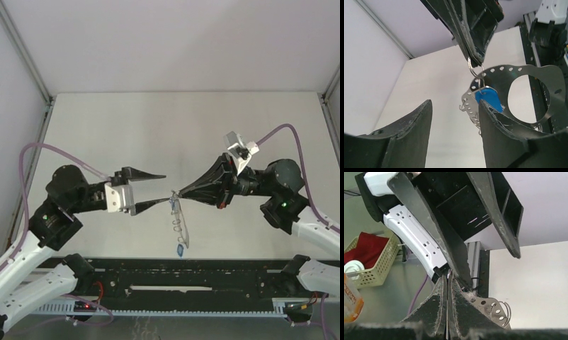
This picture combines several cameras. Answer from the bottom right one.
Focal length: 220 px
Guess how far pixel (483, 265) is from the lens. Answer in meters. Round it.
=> 0.72 m
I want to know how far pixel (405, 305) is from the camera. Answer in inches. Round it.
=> 26 in
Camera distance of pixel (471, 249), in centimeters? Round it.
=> 81 cm
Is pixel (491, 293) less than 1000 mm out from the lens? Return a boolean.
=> True
